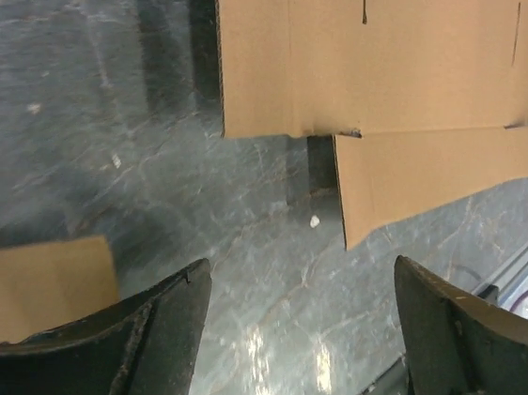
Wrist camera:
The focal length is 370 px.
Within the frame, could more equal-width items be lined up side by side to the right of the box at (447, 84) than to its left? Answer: No.
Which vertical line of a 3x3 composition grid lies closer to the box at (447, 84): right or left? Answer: Right.
